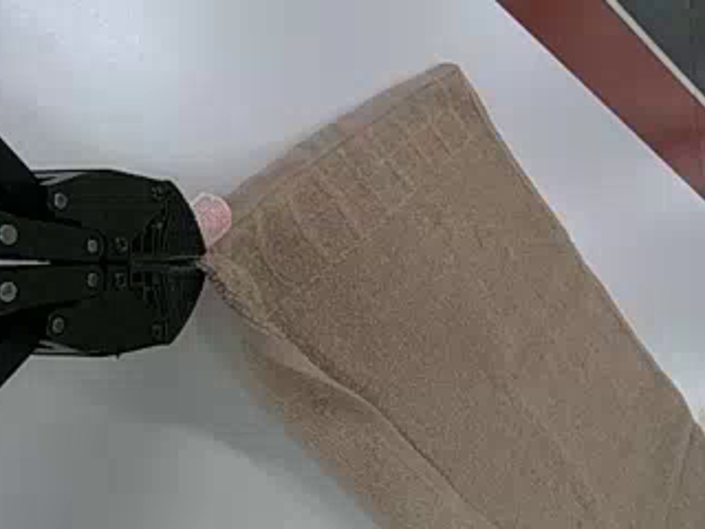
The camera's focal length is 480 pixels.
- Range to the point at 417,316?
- The camera is 31.6cm from the point at 417,316.
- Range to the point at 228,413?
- The camera is 24.0cm from the point at 228,413.
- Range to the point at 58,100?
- The camera is 23.7cm from the point at 58,100.
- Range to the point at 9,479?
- The camera is 19.1cm from the point at 9,479.
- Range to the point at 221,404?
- The camera is 23.9cm from the point at 221,404.
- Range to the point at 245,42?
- The camera is 30.3cm from the point at 245,42.
